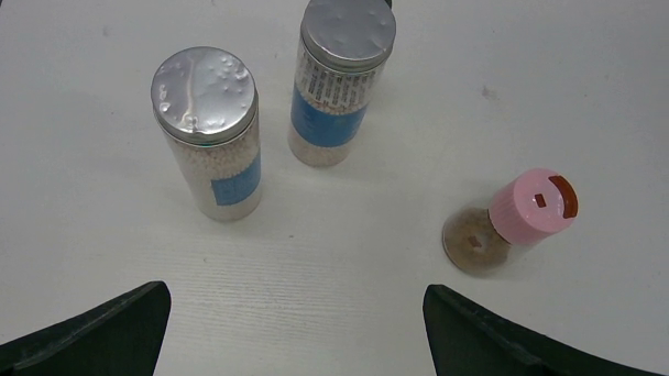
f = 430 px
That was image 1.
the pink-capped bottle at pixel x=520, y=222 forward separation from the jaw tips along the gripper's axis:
10.9 cm
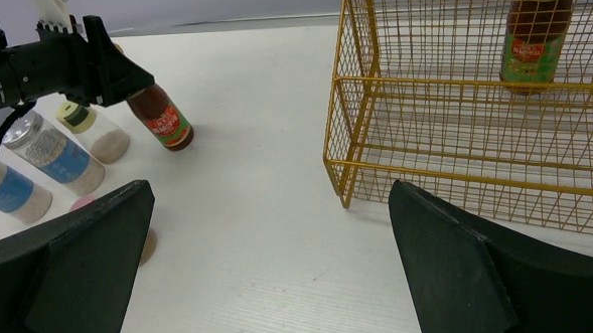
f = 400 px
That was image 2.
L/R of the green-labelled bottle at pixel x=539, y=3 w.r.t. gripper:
right
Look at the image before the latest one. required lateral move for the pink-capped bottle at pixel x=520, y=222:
right
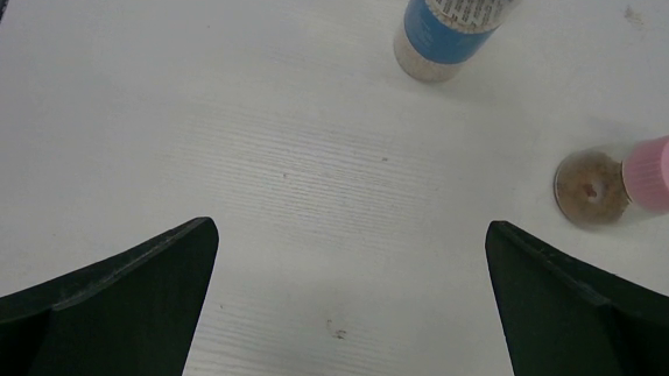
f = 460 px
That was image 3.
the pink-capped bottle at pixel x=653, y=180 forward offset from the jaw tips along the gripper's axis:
8.1 cm
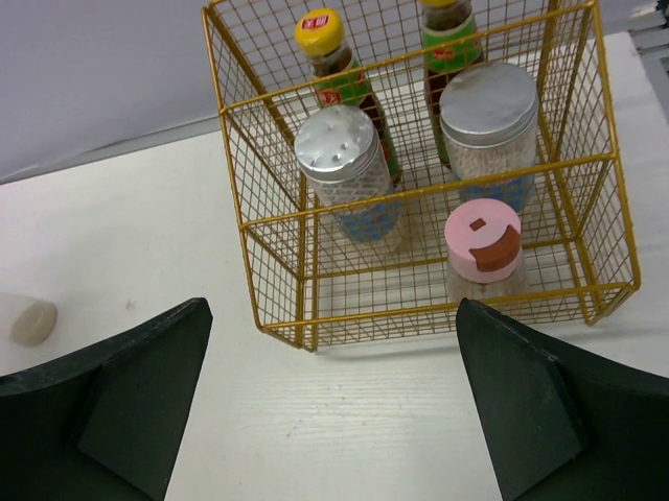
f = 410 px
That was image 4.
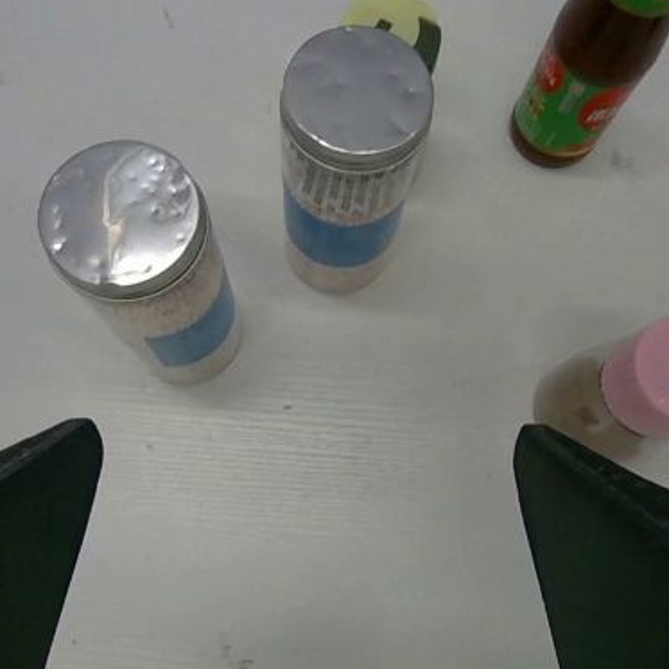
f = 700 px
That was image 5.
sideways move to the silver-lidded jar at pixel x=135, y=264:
left by 6.1 cm
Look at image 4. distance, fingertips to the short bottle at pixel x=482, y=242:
14.2 cm
